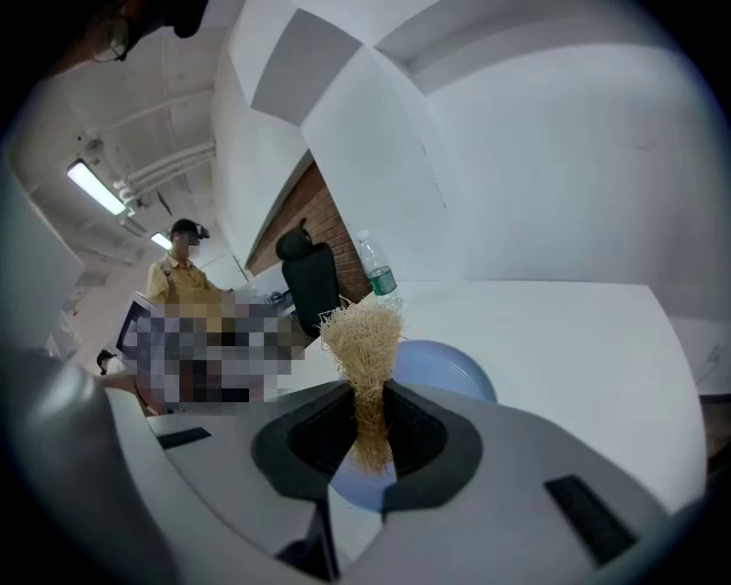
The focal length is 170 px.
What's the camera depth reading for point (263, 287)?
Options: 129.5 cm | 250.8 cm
129.5 cm

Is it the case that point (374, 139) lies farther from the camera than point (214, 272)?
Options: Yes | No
No

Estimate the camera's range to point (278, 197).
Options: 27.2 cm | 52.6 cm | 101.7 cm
101.7 cm

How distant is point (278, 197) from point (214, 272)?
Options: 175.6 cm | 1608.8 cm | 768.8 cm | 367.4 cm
367.4 cm

